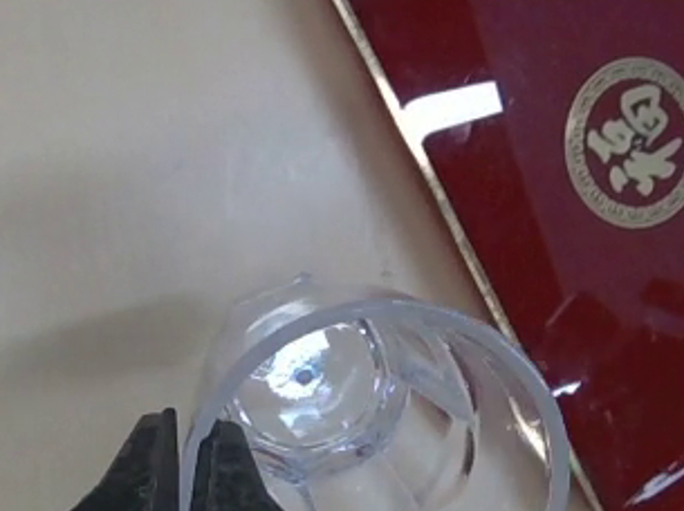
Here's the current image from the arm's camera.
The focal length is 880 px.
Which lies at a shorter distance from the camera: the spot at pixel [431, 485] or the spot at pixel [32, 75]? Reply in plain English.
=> Looks like the spot at pixel [431, 485].
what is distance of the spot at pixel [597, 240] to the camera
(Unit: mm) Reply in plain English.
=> It's about 299 millimeters away.
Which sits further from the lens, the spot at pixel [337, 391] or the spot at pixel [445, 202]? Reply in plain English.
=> Farther: the spot at pixel [445, 202]
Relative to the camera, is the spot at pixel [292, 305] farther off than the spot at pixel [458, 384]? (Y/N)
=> Y
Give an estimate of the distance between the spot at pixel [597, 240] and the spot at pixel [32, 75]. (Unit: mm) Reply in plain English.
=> Estimated: 184 millimeters.
